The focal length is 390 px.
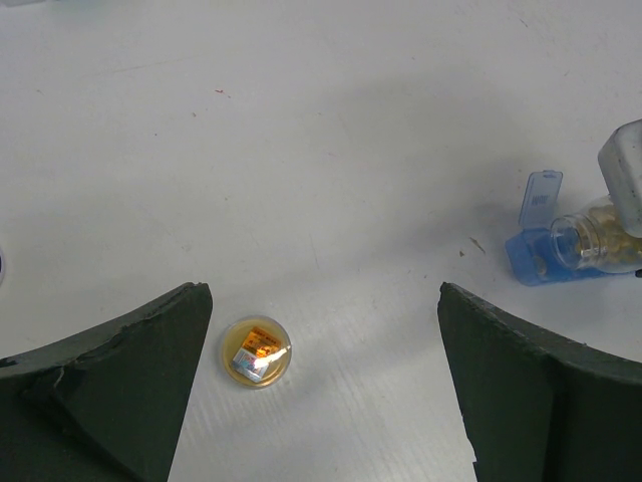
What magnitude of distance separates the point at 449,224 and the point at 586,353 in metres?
0.211

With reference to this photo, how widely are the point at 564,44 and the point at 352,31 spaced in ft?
0.754

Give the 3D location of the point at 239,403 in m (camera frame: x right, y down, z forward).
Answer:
(-0.045, 0.086, 0.213)

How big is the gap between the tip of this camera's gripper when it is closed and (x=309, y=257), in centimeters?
10.4

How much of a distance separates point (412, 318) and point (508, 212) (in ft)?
0.402

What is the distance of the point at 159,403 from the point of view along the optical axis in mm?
108

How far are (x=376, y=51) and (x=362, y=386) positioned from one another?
26.7 centimetres

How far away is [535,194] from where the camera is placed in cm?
26.6

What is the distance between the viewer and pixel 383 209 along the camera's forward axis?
10.93 inches

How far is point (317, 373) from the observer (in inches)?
8.99

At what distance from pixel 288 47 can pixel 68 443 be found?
309mm

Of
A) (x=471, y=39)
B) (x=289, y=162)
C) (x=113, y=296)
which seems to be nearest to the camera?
(x=113, y=296)

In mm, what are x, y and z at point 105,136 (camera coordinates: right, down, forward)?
(-138, -70, 250)

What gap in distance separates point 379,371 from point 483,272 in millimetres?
106

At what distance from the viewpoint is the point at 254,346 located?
21.1 centimetres

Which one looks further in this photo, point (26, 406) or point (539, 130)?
point (539, 130)

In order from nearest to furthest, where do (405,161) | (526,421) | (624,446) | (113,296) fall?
(624,446) → (526,421) → (113,296) → (405,161)

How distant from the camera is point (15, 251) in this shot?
215 mm

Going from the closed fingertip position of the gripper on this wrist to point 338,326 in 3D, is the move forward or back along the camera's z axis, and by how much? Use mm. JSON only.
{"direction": "forward", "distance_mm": 91}

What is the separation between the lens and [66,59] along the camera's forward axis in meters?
0.264

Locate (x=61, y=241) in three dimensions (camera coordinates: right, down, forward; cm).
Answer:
(-14.8, -0.2, 22.2)

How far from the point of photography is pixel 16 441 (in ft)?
0.198

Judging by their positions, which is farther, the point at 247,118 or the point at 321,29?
the point at 321,29

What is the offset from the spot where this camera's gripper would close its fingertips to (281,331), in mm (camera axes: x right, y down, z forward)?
(-22, 30, 69)

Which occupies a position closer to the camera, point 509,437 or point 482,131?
point 509,437

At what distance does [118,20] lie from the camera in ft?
0.934

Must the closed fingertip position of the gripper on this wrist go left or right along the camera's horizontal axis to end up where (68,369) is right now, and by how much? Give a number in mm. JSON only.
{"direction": "left", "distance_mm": 46}
